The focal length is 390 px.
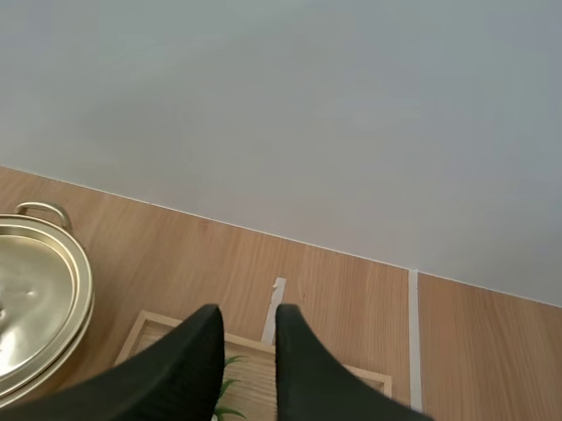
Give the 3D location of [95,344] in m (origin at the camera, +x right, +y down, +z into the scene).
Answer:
(-0.185, 0.133, 0.390)

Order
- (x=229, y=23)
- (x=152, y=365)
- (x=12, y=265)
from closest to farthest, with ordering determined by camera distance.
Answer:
(x=152, y=365) → (x=229, y=23) → (x=12, y=265)

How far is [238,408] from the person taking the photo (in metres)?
0.361

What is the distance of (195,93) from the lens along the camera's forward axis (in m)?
0.359

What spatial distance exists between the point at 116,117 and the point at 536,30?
1.222 feet

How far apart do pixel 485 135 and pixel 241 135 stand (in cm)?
22.1

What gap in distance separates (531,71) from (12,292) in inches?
17.56

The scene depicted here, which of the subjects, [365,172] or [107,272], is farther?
[107,272]

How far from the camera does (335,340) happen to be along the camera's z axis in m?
0.426

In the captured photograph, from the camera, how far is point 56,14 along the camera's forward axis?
0.327 m

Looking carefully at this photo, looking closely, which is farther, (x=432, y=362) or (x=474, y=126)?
(x=432, y=362)

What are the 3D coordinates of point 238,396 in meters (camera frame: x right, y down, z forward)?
(-0.040, 0.177, 0.367)

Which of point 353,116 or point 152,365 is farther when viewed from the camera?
point 353,116

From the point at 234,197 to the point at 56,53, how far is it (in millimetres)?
223

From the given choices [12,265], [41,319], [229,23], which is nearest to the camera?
[229,23]

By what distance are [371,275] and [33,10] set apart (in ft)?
1.424

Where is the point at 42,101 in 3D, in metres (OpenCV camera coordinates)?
(-0.248, -0.113, 0.412)

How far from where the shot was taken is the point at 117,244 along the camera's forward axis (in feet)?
1.531

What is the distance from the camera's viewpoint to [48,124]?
43.6 cm

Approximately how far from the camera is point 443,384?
1.347ft

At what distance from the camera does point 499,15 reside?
0.250m

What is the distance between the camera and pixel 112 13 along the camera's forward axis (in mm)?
314

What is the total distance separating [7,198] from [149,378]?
52.4 cm
